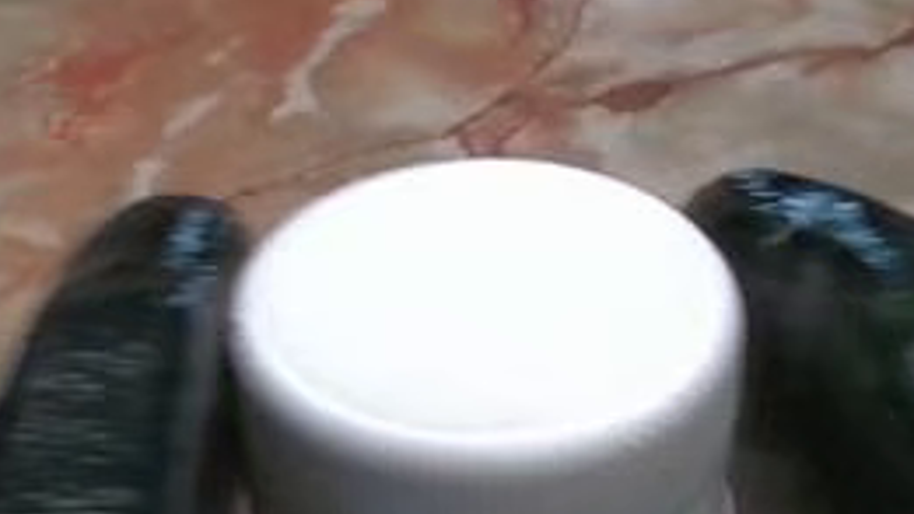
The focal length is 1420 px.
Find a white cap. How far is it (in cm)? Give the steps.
Position in the image: (488, 347)
Opposite edges: (243, 409), (737, 409)
Size in the image = 737 − 243 = 494 px
Real size ≈ 2.6 cm
Distance from the camera = focal length × real size ÷ size in the image = 1420 × 2.6 ÷ 494 = 7.5 cm
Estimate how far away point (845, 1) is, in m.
0.382
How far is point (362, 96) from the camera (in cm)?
37.2
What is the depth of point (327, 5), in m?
0.419
